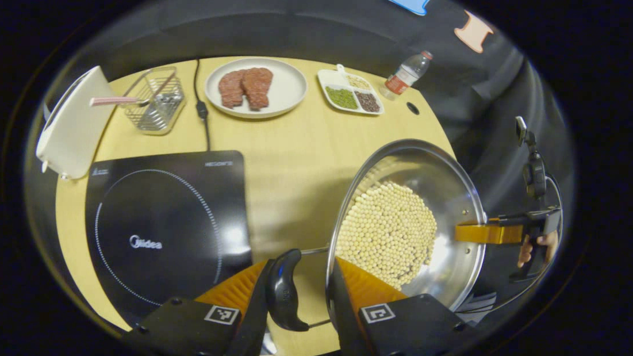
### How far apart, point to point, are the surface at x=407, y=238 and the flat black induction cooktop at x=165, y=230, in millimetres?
Best guess: 321 mm.

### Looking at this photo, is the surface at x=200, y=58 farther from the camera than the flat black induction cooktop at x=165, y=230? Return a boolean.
true

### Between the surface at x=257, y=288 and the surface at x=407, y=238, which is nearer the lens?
Should be the surface at x=257, y=288.

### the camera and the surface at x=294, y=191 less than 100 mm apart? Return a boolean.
false

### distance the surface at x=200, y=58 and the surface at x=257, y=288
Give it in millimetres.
It comes to 568 mm.

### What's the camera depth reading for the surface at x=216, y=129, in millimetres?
Maybe 267 mm.

